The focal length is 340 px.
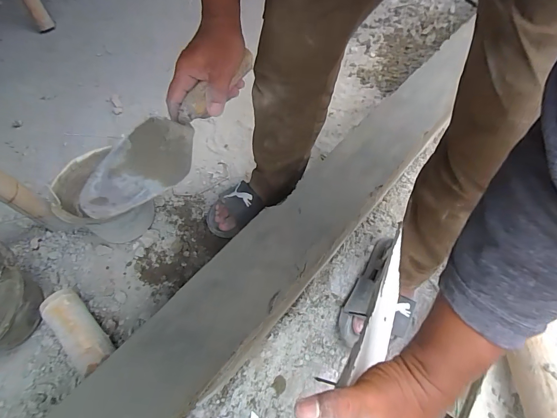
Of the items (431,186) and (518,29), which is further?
(431,186)

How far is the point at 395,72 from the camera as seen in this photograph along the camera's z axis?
1325mm

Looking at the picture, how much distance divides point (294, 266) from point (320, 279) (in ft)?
0.735

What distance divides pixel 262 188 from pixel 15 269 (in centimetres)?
54.5

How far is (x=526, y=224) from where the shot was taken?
0.241 metres

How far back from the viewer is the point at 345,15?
0.502 meters

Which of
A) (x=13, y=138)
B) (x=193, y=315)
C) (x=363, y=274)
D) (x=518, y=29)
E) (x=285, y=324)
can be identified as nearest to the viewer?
(x=518, y=29)

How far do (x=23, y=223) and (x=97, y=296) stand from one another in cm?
35.1

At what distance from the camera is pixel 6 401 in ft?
2.066

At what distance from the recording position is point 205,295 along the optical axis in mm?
556

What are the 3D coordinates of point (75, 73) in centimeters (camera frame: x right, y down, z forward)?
(-86.0, -57.3, 137.9)

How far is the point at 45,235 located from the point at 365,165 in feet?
2.659

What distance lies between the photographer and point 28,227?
86.9cm

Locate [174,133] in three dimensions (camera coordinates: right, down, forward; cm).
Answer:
(-11.7, -8.4, 37.4)

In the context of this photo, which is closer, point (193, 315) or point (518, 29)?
point (518, 29)

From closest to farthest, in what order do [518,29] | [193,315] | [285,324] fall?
[518,29]
[193,315]
[285,324]

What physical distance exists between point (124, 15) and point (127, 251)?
1.579 m

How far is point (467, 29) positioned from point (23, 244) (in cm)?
133.0

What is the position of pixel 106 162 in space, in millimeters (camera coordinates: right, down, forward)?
(-178, -48, 338)

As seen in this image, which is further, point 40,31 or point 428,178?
point 40,31

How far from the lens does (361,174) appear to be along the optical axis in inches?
28.59

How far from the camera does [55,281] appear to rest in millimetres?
759

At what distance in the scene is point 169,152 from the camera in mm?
383
